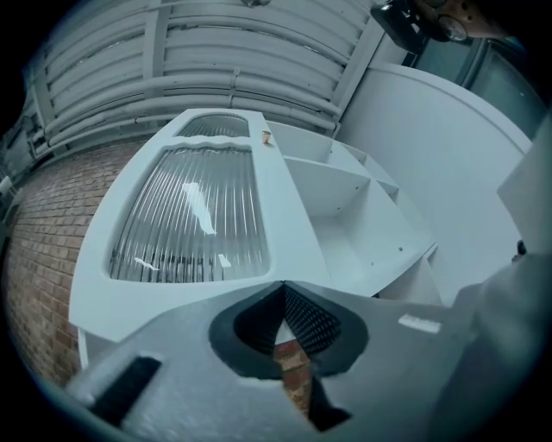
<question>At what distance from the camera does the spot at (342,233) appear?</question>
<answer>539 millimeters.</answer>
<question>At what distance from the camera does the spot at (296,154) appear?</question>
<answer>623 millimeters.</answer>
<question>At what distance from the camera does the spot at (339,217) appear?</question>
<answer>572 millimeters.</answer>
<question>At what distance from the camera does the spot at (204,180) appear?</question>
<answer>177 millimeters.</answer>
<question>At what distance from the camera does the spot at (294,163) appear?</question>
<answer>323 millimeters.</answer>
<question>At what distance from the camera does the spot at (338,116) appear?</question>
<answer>1017 millimeters.</answer>
